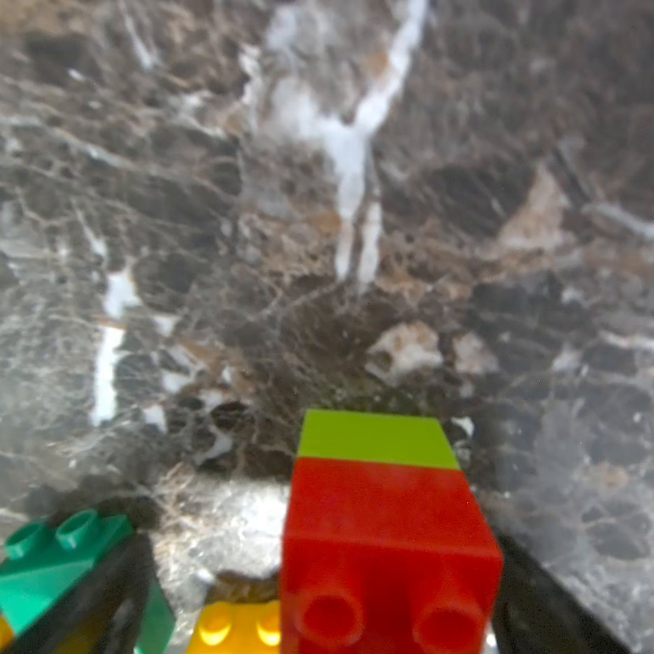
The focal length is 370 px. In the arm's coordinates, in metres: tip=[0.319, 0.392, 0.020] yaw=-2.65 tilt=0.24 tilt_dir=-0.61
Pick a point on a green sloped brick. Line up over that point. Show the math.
Green sloped brick: at (49, 562)
Spot straight below the gripper: (318, 534)
Gap right in the image ≈ -0.065 m
Gap up in the image ≈ 0.000 m
Image right, in the arm's axes = (cos(yaw), sin(yaw)) = (cos(-2.65), sin(-2.65)) = (-0.882, -0.472)
Image up, in the arm's axes = (-sin(yaw), cos(yaw)) = (0.472, -0.882)
Move = gap right × image right + gap up × image up = -0.065 × (-0.882, -0.472) + 0.000 × (0.472, -0.882) = (0.057, 0.031) m
Target = tip + move = (0.319, 0.392) + (0.057, 0.031) = (0.376, 0.423) m
Distance to move = √(0.057² + 0.031²) = 0.065 m
Lined up to begin with (within 0.02 m)? 0.065 ≥ 0.02, so no
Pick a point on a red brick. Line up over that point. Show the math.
Red brick: at (385, 542)
Spot straight below the gripper: (318, 534)
Gap right in the image ≈ 0.013 m
Gap up in the image ≈ 0.031 m, ignoring height (the point only appears below the landing spot because of the viewpoint)
Image right, in the arm's axes = (cos(yaw), sin(yaw)) = (cos(-2.65), sin(-2.65)) = (-0.882, -0.472)
Image up, in the arm's axes = (-sin(yaw), cos(yaw)) = (0.472, -0.882)
Move = gap right × image right + gap up × image up = 0.013 × (-0.882, -0.472) + 0.031 × (0.472, -0.882) = (0.003, -0.033) m
Target = tip + move = (0.319, 0.392) + (0.003, -0.033) = (0.322, 0.359) m
Distance to move = √(0.003² + (-0.033)²) = 0.033 m
Lined up to begin with (within 0.02 m)? 0.033 ≥ 0.02, so no
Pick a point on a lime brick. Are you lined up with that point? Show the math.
Lime brick: at (373, 439)
Spot straight below the gripper: (318, 534)
Gap right in the image ≈ 0.013 m
Gap up in the image ≈ 0.034 m
Image right, in the arm's axes = (cos(yaw), sin(yaw)) = (cos(-2.65), sin(-2.65)) = (-0.882, -0.472)
Image up, in the arm's axes = (-sin(yaw), cos(yaw)) = (0.472, -0.882)
Move = gap right × image right + gap up × image up = 0.013 × (-0.882, -0.472) + 0.034 × (0.472, -0.882) = (0.005, -0.036) m
Target = tip + move = (0.319, 0.392) + (0.005, -0.036) = (0.324, 0.356) m
Distance to move = √(0.005² + (-0.036)²) = 0.036 m
Lined up (within 0.02 m)? 0.036 ≥ 0.02, so no
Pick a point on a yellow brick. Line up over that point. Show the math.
Yellow brick: at (237, 630)
Spot straight below the gripper: (318, 534)
Gap right in the image ≈ -0.022 m
Gap up in the image ≈ -0.026 m
Image right, in the arm's axes = (cos(yaw), sin(yaw)) = (cos(-2.65), sin(-2.65)) = (-0.882, -0.472)
Image up, in the arm's axes = (-sin(yaw), cos(yaw)) = (0.472, -0.882)
Move = gap right × image right + gap up × image up = -0.022 × (-0.882, -0.472) + (-0.026) × (0.472, -0.882) = (0.007, 0.033) m
Target = tip + move = (0.319, 0.392) + (0.007, 0.033) = (0.326, 0.425) m
Distance to move = √(0.007² + 0.033²) = 0.034 m
Lined up to begin with (within 0.02 m)? 0.034 ≥ 0.02, so no
